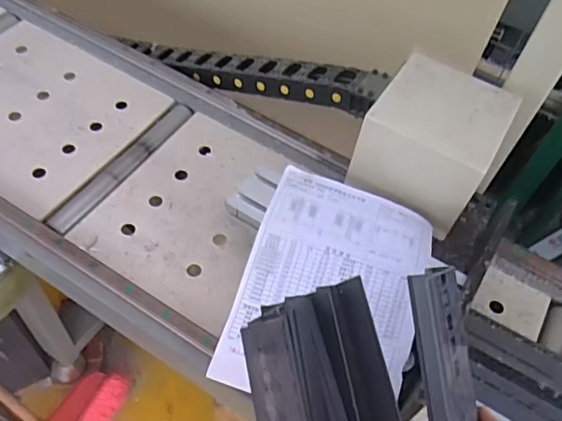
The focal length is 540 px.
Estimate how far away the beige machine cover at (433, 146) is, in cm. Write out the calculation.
Endpoints: (468, 73), (390, 200)
Actual size ~ 19.8 cm
Apparent size = sqrt((468 - 390)**2 + (200 - 73)**2) = 149 px
Distance = focal length * actual size / apparent size = 540 * 19.8 / 149 = 71.8 cm
